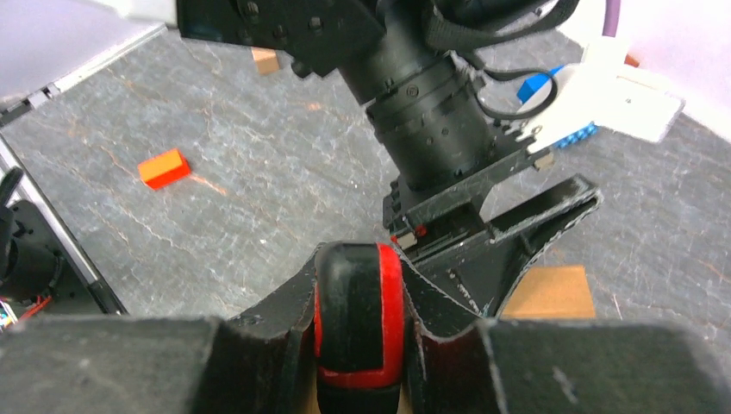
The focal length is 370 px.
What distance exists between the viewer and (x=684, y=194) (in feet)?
1.55

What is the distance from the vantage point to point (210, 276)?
42.9 centimetres

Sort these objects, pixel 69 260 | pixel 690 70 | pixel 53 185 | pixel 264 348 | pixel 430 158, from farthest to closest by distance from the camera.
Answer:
pixel 690 70
pixel 53 185
pixel 69 260
pixel 430 158
pixel 264 348

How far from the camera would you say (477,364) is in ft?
0.11

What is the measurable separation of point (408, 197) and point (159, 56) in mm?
517

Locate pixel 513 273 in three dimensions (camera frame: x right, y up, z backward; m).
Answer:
(0.079, -0.034, -0.195)

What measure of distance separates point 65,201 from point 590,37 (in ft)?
2.53

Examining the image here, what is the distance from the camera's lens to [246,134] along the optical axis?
49.9 cm

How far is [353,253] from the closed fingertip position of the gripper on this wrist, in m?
0.07

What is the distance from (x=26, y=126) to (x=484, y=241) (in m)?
0.62

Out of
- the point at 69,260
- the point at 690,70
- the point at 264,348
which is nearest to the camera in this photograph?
the point at 264,348

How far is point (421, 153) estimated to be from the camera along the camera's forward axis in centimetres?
19.6

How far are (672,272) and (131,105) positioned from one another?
0.73m

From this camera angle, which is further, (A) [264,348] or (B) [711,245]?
(B) [711,245]

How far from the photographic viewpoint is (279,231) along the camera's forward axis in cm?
45.0

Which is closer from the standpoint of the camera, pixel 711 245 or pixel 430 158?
pixel 430 158

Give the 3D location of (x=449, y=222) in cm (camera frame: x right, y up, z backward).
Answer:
(4.6, -0.8, -19.8)

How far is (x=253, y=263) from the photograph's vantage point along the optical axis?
43.5cm

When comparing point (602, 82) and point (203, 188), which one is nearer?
point (602, 82)

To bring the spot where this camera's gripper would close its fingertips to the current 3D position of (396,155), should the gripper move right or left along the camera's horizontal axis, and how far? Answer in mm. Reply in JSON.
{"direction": "right", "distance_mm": 20}

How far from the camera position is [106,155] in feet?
1.60

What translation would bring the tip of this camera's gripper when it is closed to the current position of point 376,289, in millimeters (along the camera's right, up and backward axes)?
(4, 0, 71)

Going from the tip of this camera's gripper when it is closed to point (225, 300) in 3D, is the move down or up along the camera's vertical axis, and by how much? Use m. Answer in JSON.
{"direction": "down", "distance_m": 0.087}

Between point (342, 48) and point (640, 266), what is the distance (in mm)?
460

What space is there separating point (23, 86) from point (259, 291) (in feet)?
1.62

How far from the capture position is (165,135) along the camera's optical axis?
1.634 feet

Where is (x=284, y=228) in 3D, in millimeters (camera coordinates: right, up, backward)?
(-96, -25, -451)
